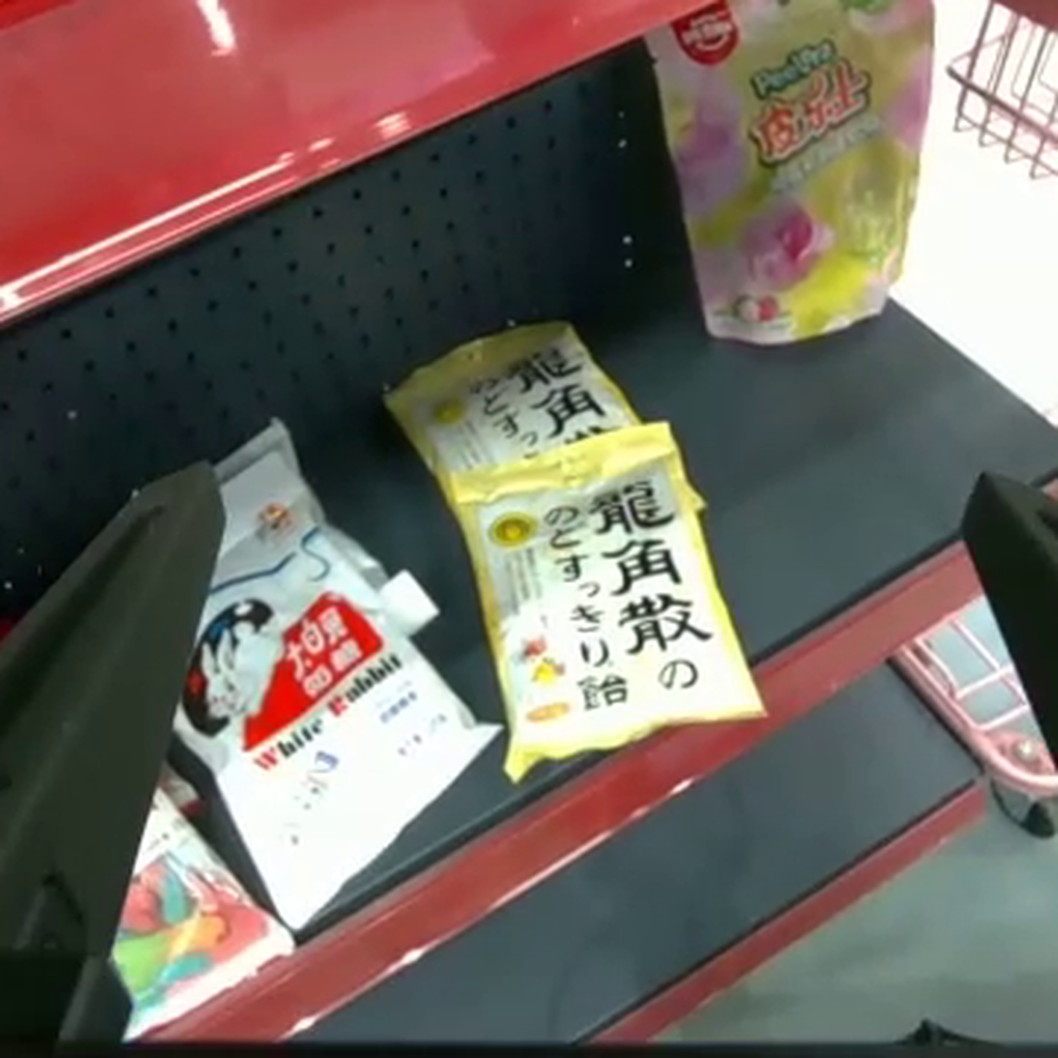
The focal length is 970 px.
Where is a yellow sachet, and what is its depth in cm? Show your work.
Position in the image: (618, 650)
Opposite edges: (487, 625), (709, 567)
Size in the image = √((709 - 487)² + (625 - 567)²) = 229 px
Physical size ≈ 12.2 cm
Depth = focal length · physical size / size in the image = 970 · 12.2 / 229 = 51.7 cm
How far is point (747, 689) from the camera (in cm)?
48.5
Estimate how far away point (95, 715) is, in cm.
9.0
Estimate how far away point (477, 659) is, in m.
0.522
